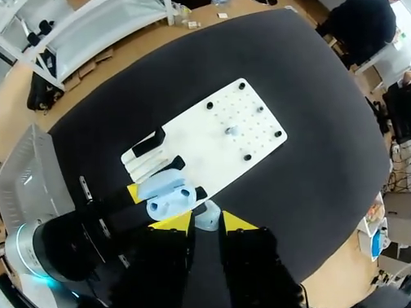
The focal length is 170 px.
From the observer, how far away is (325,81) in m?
0.35

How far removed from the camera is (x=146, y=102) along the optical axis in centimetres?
32.6

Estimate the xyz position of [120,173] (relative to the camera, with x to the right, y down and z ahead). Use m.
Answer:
(-0.167, 0.038, 0.308)

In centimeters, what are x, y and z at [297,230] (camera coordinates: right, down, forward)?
(19.7, 16.6, 30.7)

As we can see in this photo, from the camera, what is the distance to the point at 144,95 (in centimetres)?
32.8

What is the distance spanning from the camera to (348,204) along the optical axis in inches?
12.44

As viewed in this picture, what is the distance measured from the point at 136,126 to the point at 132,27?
1.27 meters

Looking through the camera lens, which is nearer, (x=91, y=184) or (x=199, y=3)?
(x=91, y=184)

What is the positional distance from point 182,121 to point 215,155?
8.7cm

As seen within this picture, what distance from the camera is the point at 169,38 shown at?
1.16m

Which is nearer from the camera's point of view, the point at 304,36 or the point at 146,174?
the point at 146,174

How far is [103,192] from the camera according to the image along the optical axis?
302 millimetres

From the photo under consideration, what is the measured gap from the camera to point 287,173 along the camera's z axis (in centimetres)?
31.9

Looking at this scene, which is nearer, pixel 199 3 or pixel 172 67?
pixel 172 67

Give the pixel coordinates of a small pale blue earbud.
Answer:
(206, 214)

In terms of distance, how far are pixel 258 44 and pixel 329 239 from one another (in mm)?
520

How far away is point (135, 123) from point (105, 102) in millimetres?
101

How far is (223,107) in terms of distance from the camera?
1.064 ft
